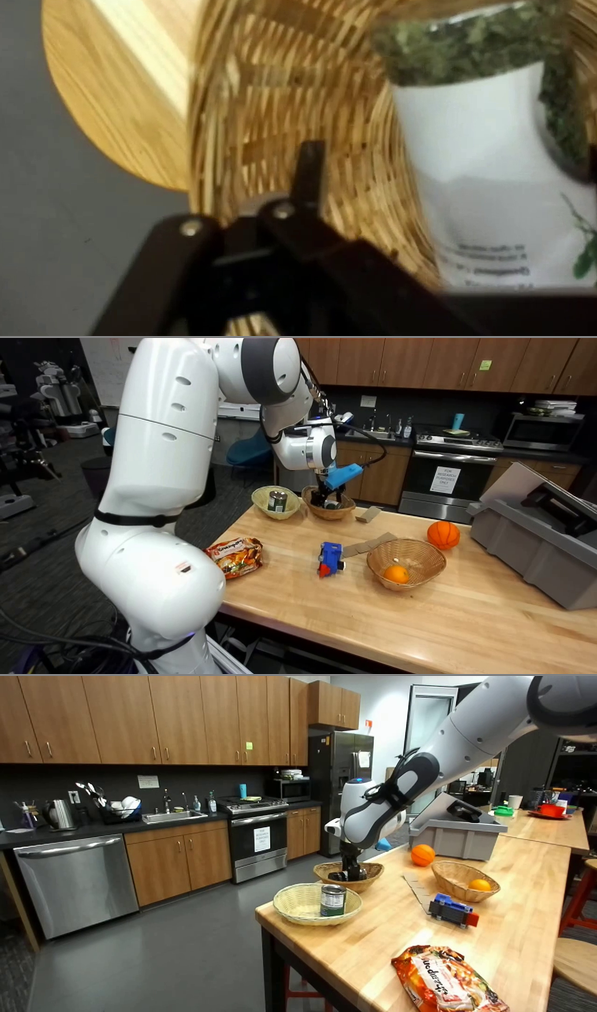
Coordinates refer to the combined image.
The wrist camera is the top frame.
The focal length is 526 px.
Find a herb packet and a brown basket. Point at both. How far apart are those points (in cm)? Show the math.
Herb packet: pixel (487, 130), depth ~ 12.3 cm
Brown basket: pixel (301, 30), depth ~ 14.2 cm
Offset in the image plane ~ 5.3 cm
Depth offset = 14.2 - 12.3 = 1.9 cm
Total distance = sqrt(offset in the image plane**2 + depth offset**2) = sqrt(5.3**2 + 1.9**2) = 5.6 cm
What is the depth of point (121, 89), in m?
0.587
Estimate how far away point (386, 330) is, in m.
0.077
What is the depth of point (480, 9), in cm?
11.4
